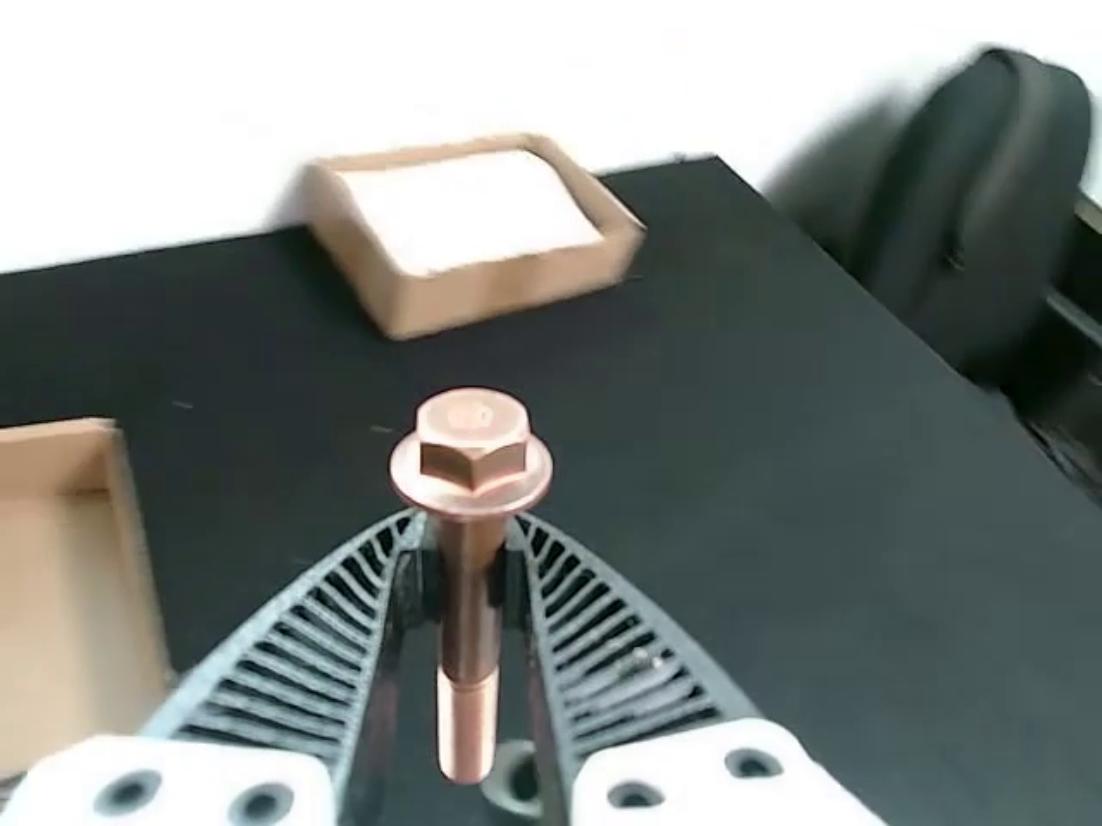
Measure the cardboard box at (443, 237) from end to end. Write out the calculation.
Real span ≈ 20.4 cm
Edges: (330, 253), (629, 212)
Apparent span = √((629 - 330)² + (253 - 212)²) = 302 px
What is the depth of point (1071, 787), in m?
0.40
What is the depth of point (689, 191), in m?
0.70
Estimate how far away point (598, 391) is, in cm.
49.4
